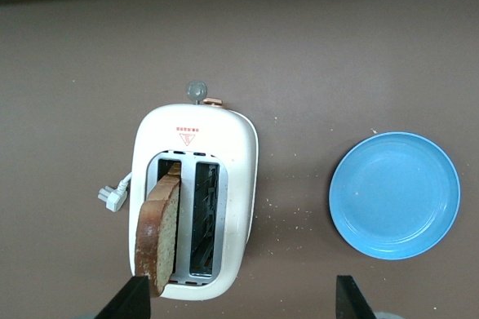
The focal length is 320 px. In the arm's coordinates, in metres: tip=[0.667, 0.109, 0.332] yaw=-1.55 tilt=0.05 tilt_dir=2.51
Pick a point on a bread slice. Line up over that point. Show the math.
Bread slice: pixel (155, 249)
Where the gripper would land: (263, 175)
Error right in the picture ≈ -0.087 m
Error up in the picture ≈ -0.024 m
Picture right, in the arm's axes = (cos(yaw), sin(yaw)) = (cos(-1.55), sin(-1.55)) = (0.021, -1.000)
Picture up, in the arm's axes = (-sin(yaw), cos(yaw)) = (1.000, 0.021)
Move = error right * picture right + error up * picture up = -0.087 * (0.021, -1.000) + (-0.024) * (1.000, 0.021) = (-0.026, 0.086) m
New position = tip + move = (0.667, 0.109) + (-0.026, 0.086) = (0.641, 0.195) m
Distance to move = sqrt((-0.026)^2 + 0.086^2) = 0.090 m
Lined up before moving (within 0.02 m)? 0.090 >= 0.02, so no
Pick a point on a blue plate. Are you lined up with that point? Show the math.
Blue plate: pixel (396, 188)
Where the gripper would land: (263, 175)
Error right in the picture ≈ 0.207 m
Error up in the picture ≈ -0.023 m
Picture right, in the arm's axes = (cos(yaw), sin(yaw)) = (cos(-1.55), sin(-1.55)) = (0.021, -1.000)
Picture up, in the arm's axes = (-sin(yaw), cos(yaw)) = (1.000, 0.021)
Move = error right * picture right + error up * picture up = 0.207 * (0.021, -1.000) + (-0.023) * (1.000, 0.021) = (-0.019, -0.207) m
New position = tip + move = (0.667, 0.109) + (-0.019, -0.207) = (0.648, -0.098) m
Distance to move = sqrt((-0.019)^2 + (-0.207)^2) = 0.208 m
Lined up (within 0.02 m)? 0.208 >= 0.02, so no
